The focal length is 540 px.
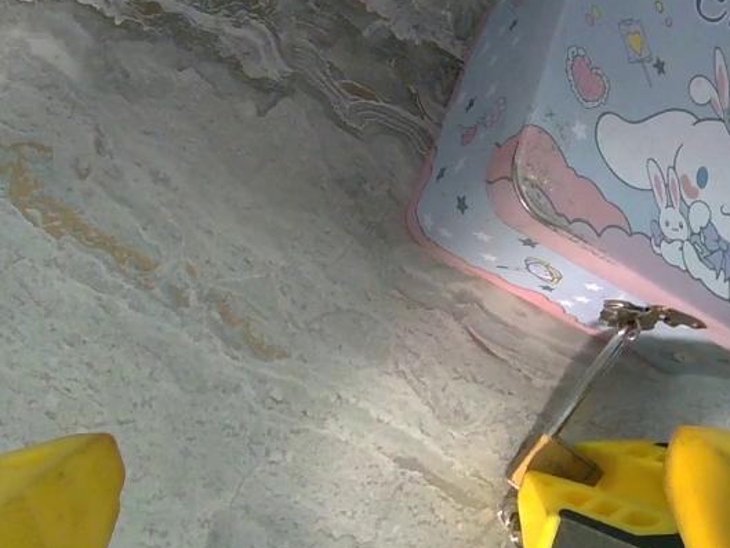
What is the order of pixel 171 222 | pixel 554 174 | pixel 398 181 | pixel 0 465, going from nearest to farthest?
pixel 0 465
pixel 554 174
pixel 171 222
pixel 398 181

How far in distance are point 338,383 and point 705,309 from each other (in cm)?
12.9

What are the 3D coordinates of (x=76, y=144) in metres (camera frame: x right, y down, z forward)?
(-0.093, -0.042, 0.173)

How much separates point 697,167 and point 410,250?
10.7 cm

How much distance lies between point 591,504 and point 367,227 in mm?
121

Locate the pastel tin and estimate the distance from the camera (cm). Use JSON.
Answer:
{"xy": [653, 131], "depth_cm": 17.7}

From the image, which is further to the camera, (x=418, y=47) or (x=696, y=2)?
(x=418, y=47)

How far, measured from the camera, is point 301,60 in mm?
205

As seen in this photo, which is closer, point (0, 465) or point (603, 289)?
point (0, 465)

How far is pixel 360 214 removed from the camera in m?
0.212

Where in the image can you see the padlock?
[551,457]

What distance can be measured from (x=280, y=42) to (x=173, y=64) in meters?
0.041

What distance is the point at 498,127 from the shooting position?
17.0 cm

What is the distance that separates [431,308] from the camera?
0.222 metres

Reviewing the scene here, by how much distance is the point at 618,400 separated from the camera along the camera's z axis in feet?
0.849

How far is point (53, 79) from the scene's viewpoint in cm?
17.2

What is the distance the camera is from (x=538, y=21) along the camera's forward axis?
0.578 feet

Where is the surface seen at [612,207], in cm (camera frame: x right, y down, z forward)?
(7.7, -2.1, 16.6)

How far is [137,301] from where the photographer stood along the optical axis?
177 millimetres
